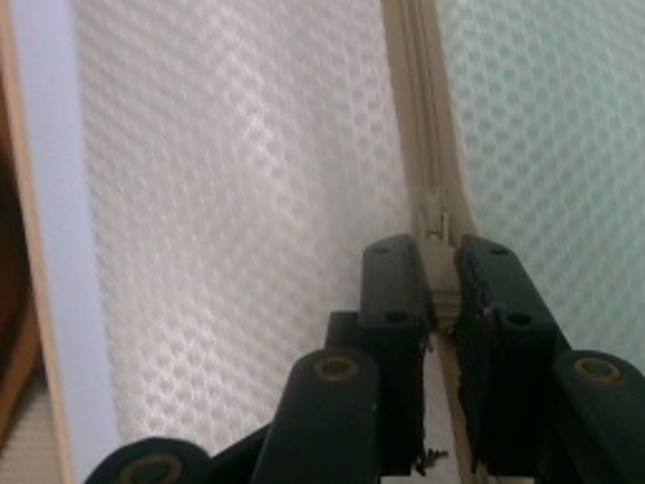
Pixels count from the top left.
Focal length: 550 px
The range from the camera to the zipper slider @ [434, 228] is 10.2 cm.
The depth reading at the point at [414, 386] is 7.6 cm.
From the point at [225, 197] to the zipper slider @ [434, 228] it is 5.6 cm.
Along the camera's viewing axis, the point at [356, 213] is 13.3 cm out.
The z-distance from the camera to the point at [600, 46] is 13.7 cm.
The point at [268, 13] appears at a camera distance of 13.8 cm.
